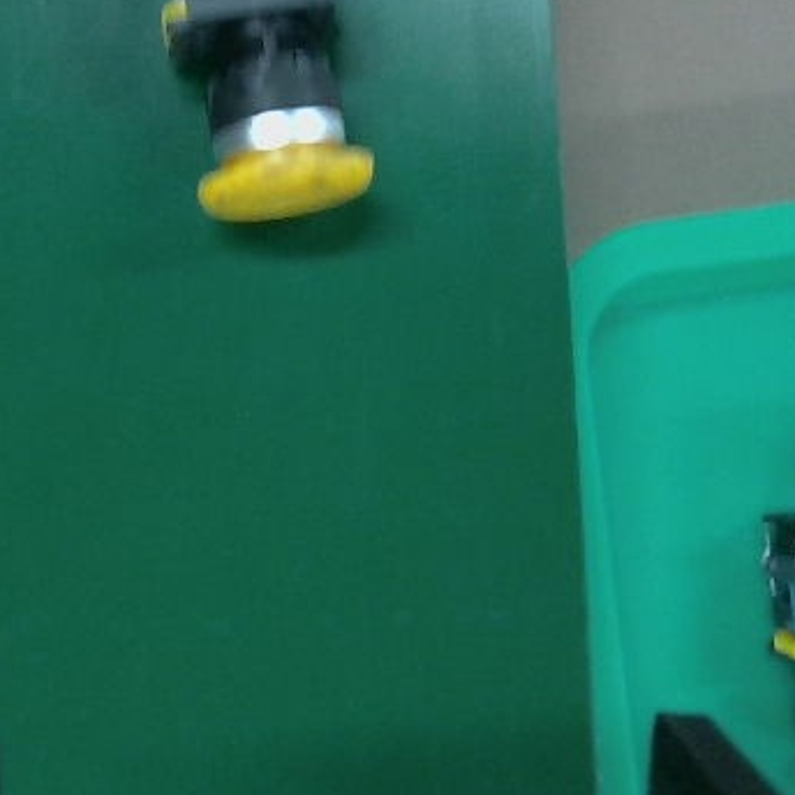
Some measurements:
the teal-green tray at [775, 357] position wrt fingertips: Right 15.0 cm, up 4.3 cm and forward 16.7 cm
